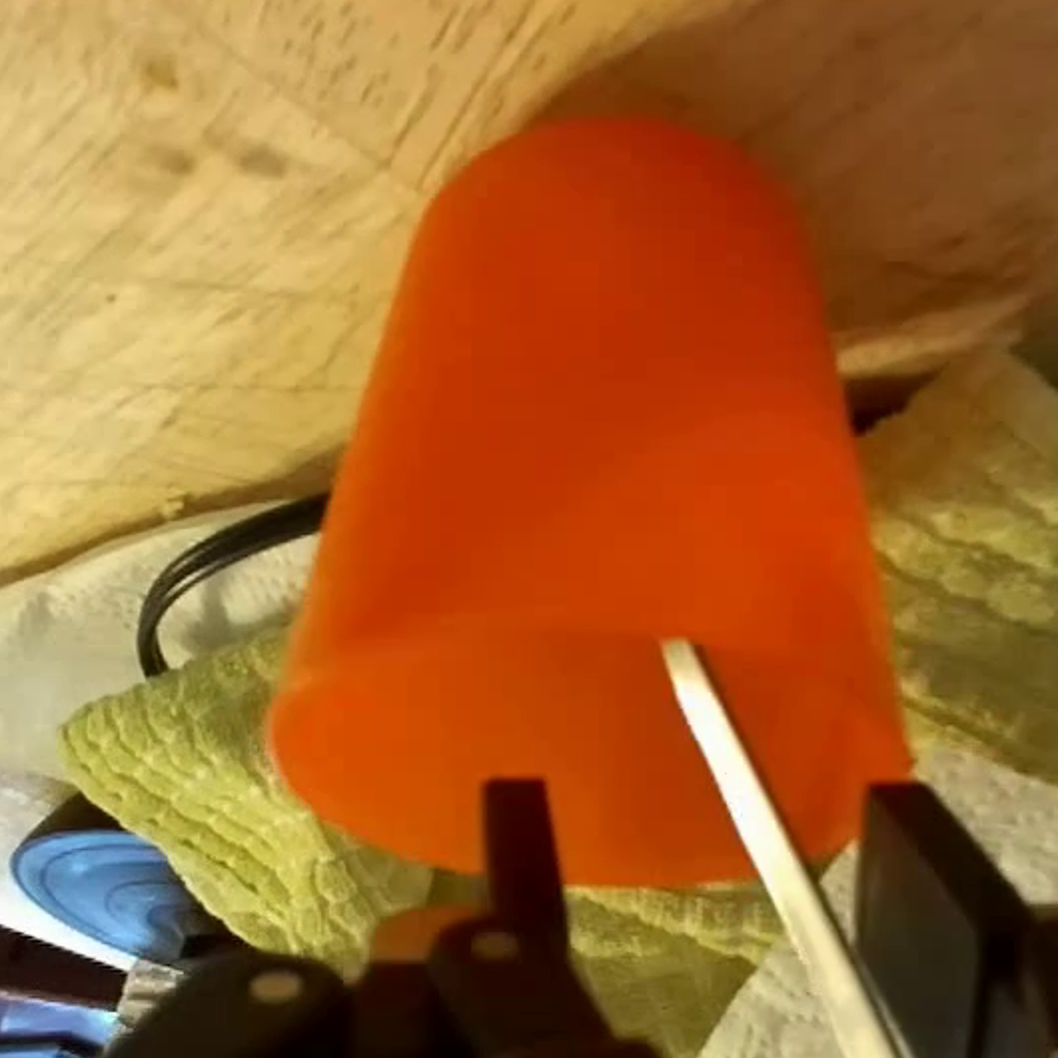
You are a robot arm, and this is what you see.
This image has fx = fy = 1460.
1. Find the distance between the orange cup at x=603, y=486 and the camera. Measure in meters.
0.153
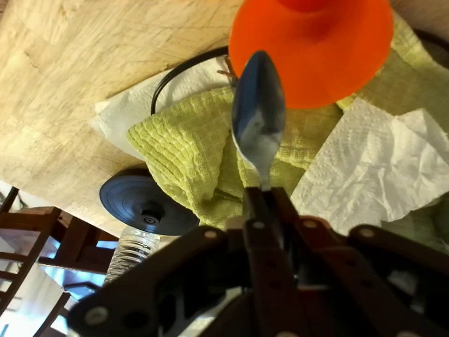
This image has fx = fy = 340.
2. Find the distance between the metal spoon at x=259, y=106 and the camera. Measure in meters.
0.150
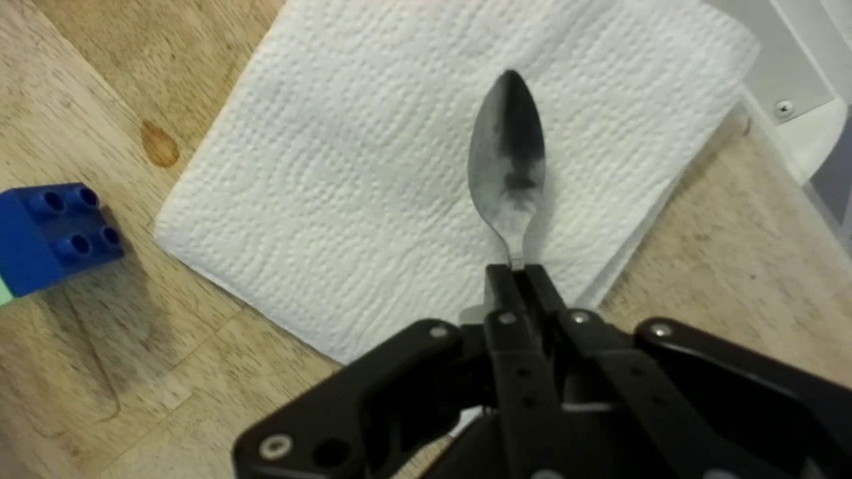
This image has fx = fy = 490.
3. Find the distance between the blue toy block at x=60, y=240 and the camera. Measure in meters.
0.163
